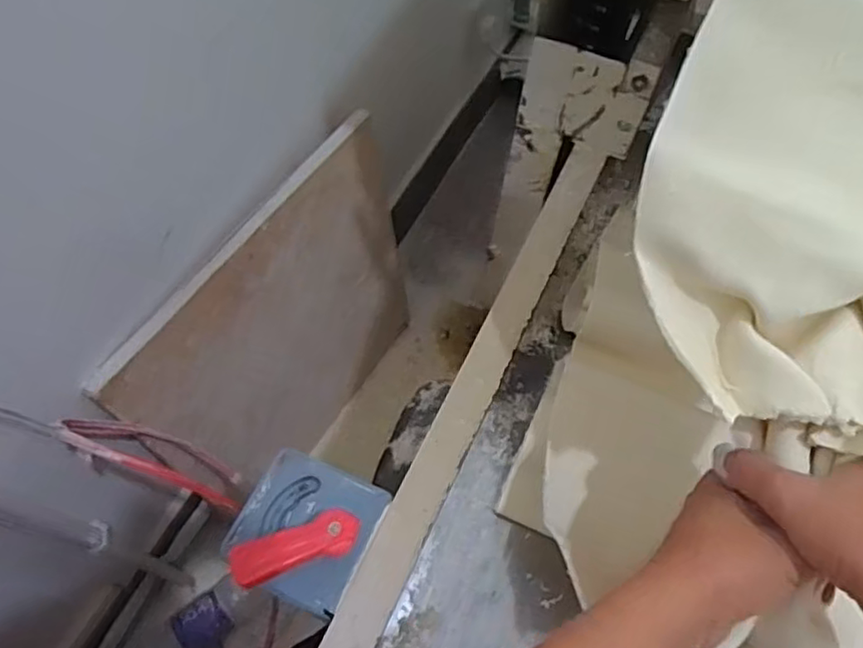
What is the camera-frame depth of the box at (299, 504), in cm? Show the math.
Edge pixels: (337, 467), (273, 594)
True size across the line of sight ≈ 9.6 cm
Size in the image = √((337 - 273)² + (594 - 467)²) = 142 px
Focal length ≈ 640 px
Depth = focal length · true size / size in the image = 640 · 9.6 / 142 = 43.3 cm
